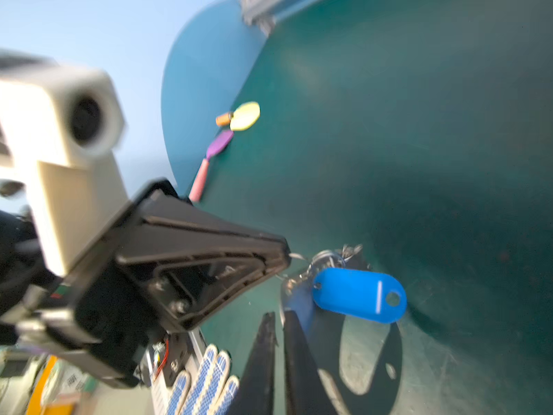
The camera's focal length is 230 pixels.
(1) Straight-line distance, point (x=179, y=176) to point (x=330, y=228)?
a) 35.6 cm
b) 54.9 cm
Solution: b)
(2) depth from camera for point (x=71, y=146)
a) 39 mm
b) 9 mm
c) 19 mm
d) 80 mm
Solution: d)
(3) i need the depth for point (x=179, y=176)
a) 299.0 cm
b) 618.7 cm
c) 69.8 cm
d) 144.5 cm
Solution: c)
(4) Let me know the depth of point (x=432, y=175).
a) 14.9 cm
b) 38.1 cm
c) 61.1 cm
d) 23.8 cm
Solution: d)
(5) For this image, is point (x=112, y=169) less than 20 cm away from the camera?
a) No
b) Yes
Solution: b)
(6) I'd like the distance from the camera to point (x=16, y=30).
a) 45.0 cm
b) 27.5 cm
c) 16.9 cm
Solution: a)
